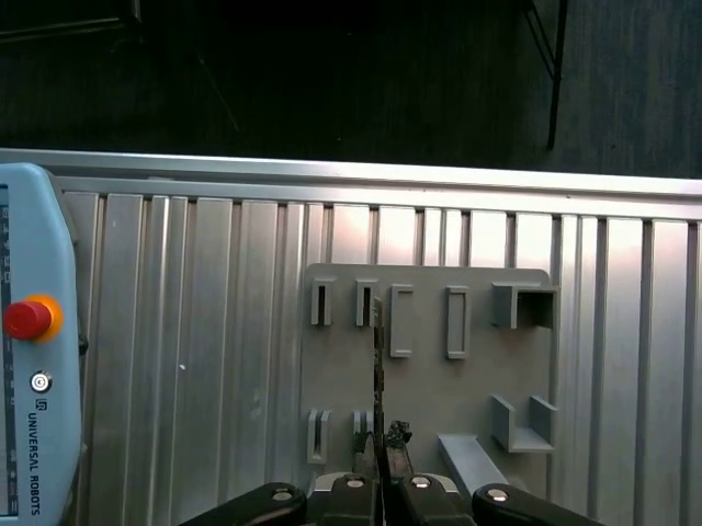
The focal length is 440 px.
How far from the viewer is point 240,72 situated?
1198 millimetres

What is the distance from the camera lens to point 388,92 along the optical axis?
1.191m

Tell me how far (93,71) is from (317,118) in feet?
2.126

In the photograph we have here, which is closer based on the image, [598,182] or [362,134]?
[598,182]

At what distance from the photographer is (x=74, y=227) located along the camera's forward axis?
0.356m

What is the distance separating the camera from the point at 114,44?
121.2 centimetres

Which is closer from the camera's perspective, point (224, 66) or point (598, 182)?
point (598, 182)

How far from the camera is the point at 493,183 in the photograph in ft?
1.228

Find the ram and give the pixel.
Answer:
[378,363]

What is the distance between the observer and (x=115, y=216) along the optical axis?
37.5 cm

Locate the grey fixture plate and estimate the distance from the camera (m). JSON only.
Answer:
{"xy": [427, 385], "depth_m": 0.365}

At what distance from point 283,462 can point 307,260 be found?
0.572 feet

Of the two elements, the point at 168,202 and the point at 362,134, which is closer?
the point at 168,202

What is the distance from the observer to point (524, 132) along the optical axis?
1189mm

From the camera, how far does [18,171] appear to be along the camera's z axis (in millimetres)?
336

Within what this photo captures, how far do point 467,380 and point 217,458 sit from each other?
22.3cm

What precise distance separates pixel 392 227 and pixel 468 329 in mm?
106

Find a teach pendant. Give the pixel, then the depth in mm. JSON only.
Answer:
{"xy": [34, 352], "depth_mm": 333}

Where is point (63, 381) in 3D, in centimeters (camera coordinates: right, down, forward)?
(-22.2, 8.8, 33.3)

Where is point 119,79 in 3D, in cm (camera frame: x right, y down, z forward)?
(-64.6, -53.1, 120.6)
